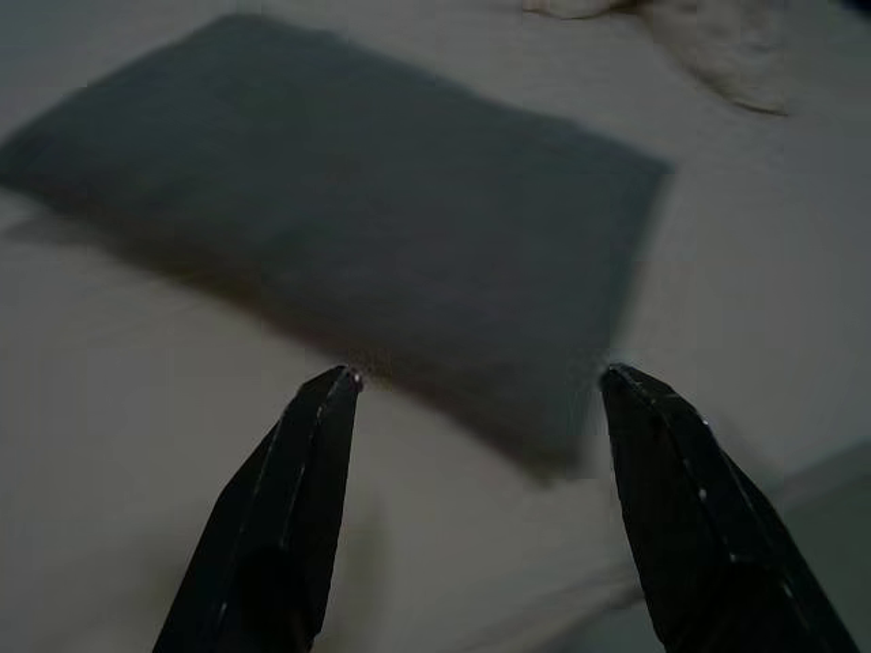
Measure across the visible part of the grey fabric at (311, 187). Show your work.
Physical size ≈ 35.4 cm
Edge pixels: (85, 89), (615, 320)
Size in pixels = √((615 − 85)² + (320 − 89)²) = 578 px
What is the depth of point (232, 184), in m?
0.315
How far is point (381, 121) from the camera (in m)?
0.349
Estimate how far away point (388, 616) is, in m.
0.297
